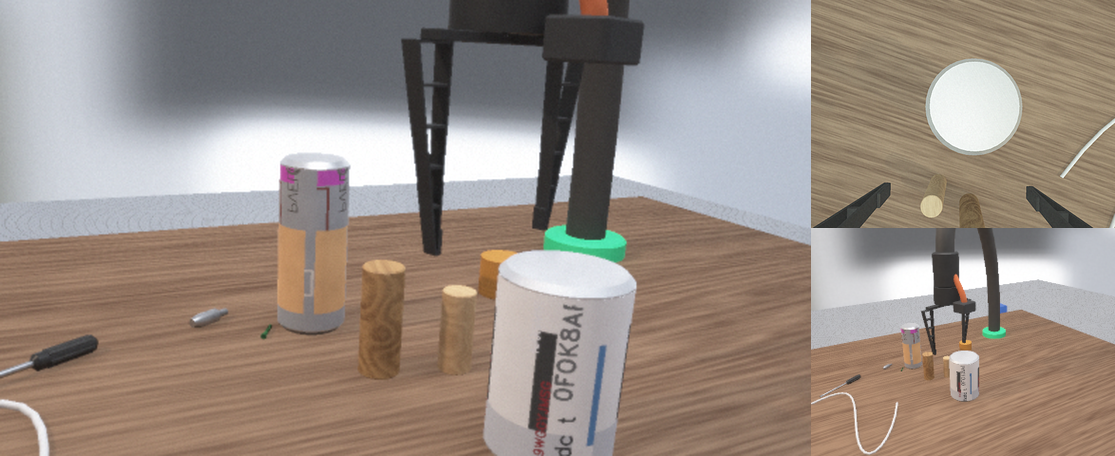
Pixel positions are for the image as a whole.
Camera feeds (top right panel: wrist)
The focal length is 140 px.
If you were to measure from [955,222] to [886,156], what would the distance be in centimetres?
14.1

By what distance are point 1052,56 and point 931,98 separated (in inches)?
8.38

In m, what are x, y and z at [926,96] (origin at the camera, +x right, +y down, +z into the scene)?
(-0.056, -0.026, 0.214)

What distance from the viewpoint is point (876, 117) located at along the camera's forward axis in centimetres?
21.1

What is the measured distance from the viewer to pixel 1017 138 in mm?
218

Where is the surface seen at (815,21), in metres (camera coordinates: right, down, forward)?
(-0.219, -0.137, 0.210)

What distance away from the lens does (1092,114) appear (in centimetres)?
22.3

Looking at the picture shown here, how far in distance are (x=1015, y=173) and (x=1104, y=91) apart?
186mm

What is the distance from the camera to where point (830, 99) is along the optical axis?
20.9 centimetres

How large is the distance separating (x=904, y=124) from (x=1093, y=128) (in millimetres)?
285

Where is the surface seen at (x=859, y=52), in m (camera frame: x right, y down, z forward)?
(-0.154, -0.091, 0.211)

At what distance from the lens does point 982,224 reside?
0.16m

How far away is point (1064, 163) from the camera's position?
22.0 cm

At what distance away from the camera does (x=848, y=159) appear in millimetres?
209

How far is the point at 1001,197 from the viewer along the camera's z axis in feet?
0.71

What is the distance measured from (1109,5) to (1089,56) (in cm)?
8.7

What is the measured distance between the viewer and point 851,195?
0.21 metres

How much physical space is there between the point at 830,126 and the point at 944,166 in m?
0.18
